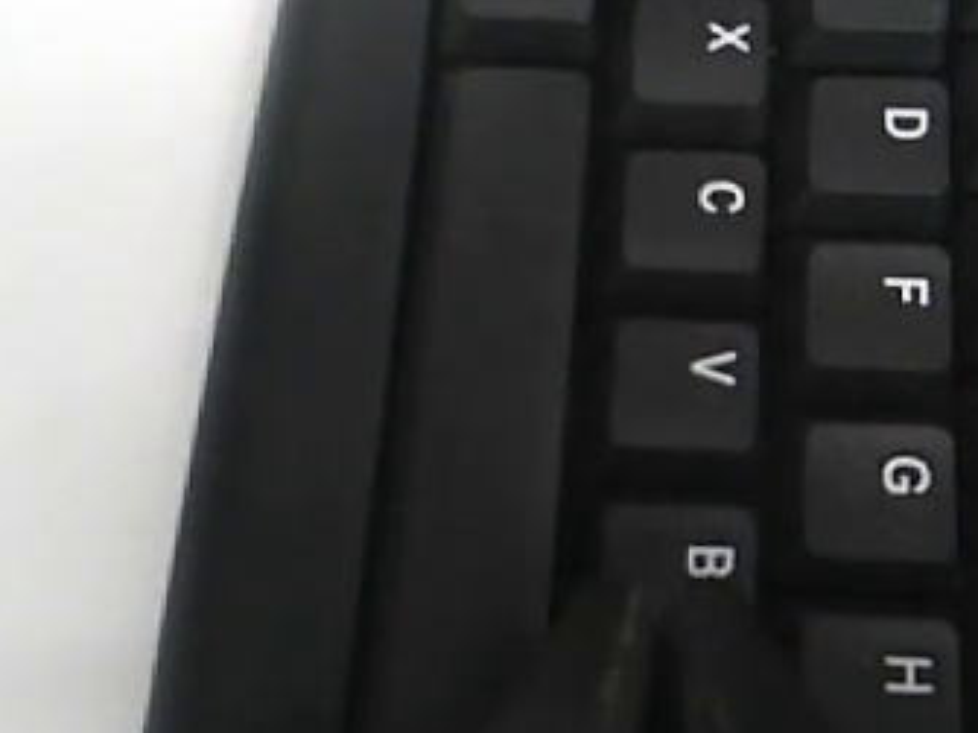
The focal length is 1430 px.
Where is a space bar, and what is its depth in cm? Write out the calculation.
Pixel: (477, 419)
Edges: (395, 441), (563, 461)
Size in pixels = sqrt((563 - 395)**2 + (461 - 441)**2) = 169 px
Actual size ~ 1.7 cm
Depth = focal length * actual size / size in pixels = 1430 * 1.7 / 169 = 14.4 cm
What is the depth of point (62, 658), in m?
0.15
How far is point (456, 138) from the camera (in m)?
0.15
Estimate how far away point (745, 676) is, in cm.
9.7
